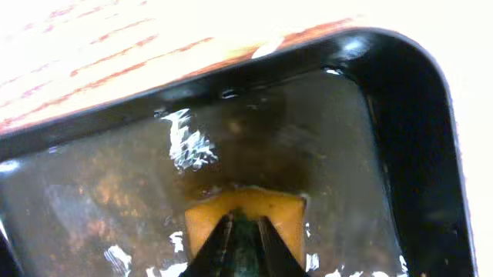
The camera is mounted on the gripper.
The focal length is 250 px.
Q1. Should the camera pan right to bring the black tray at pixel (420, 154) to the centre of the shot?
A1. yes

Q2. If every pixel's y were replaced by height minus y, which side would the black tray at pixel (420, 154) land on, left or right?
A2. right

